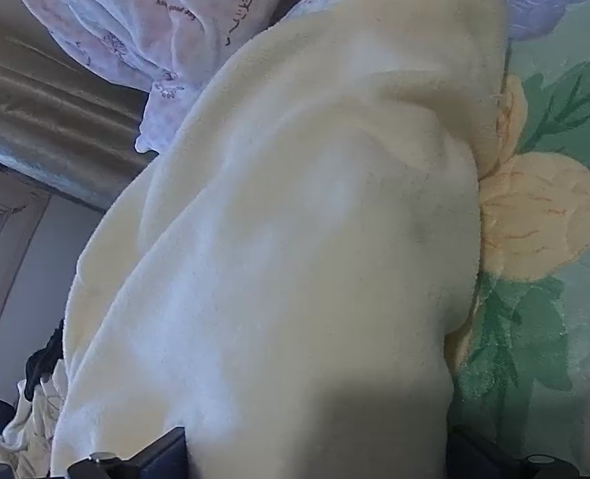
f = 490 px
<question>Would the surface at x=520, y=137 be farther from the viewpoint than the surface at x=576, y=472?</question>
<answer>Yes</answer>
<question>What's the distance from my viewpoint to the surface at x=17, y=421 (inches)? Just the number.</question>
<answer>25.8</answer>
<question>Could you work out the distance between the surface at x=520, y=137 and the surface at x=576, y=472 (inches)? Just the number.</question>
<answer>5.8</answer>
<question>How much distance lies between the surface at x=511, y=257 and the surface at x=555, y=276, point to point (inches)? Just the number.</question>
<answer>0.8</answer>
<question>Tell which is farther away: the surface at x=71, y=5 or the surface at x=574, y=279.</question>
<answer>surface at x=71, y=5</answer>
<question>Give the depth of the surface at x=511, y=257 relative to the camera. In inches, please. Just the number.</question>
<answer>6.5</answer>
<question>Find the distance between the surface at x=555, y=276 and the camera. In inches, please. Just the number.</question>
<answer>5.8</answer>
